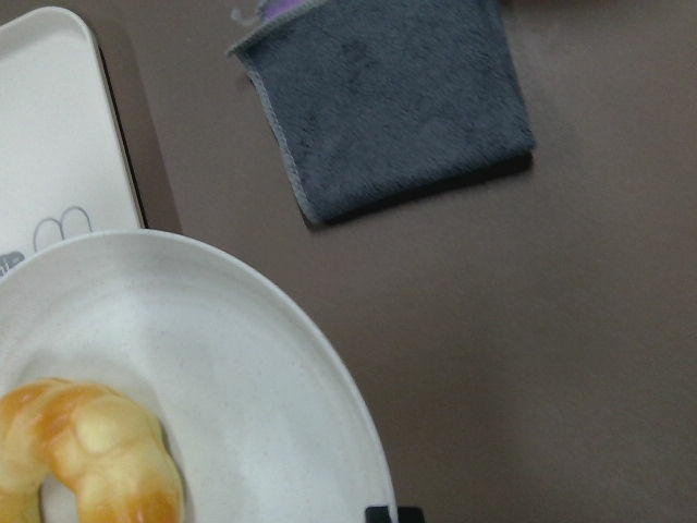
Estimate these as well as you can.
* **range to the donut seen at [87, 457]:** 18cm
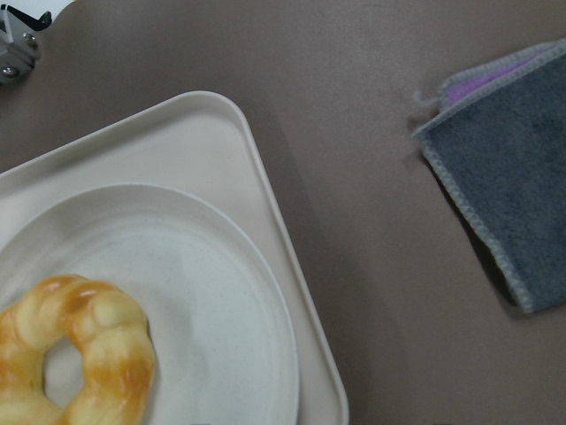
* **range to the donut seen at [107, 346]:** 20cm
